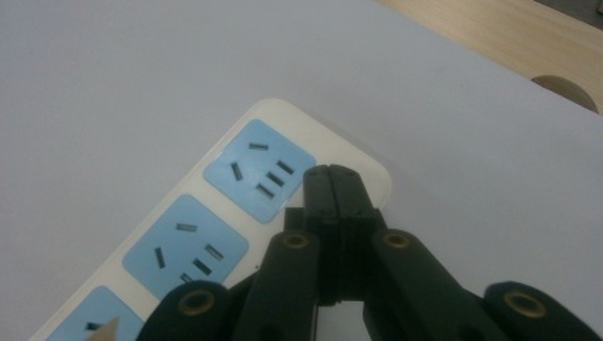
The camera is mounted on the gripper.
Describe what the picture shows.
A black gripper is seen from above over a white power strip with light blue socket panels, lying on a pale grey surface with some light wood at the top right.
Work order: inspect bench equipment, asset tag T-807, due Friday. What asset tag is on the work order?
The asset tag is T-807.
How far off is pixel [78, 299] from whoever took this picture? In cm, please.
about 10.7 centimetres
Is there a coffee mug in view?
No, there's no coffee mug in view.
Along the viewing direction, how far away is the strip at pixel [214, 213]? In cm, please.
about 11.9 centimetres
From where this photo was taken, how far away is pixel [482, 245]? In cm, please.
about 14.8 centimetres
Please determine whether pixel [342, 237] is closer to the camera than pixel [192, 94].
yes
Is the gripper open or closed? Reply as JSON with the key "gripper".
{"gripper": "closed"}
